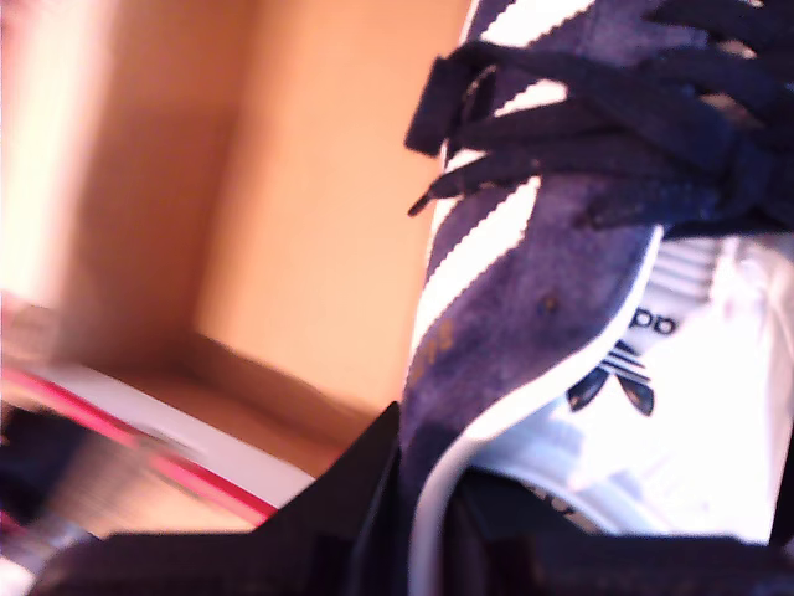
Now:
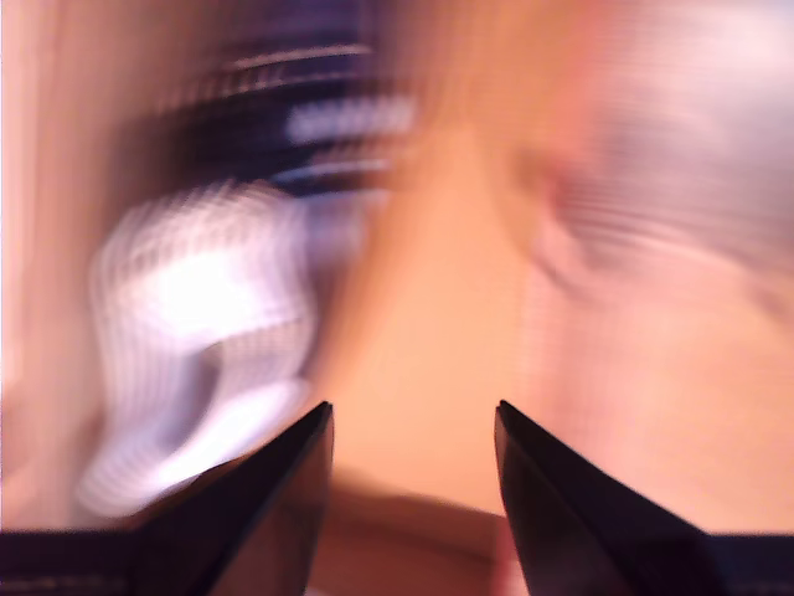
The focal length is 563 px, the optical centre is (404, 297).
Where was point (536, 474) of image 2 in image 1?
on the gripper
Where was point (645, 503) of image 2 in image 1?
on the gripper
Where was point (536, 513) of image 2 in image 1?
on the gripper
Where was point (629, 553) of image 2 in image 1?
on the gripper
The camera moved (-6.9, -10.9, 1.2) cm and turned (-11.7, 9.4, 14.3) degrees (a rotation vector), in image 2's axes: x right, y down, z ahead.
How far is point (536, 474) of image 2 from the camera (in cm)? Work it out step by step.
In image 1: it moves with the camera, so can't triangulate
Depth ≈ 10.0 cm
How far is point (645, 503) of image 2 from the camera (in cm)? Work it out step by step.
In image 1: it moves with the camera, so can't triangulate
Depth ≈ 8.7 cm
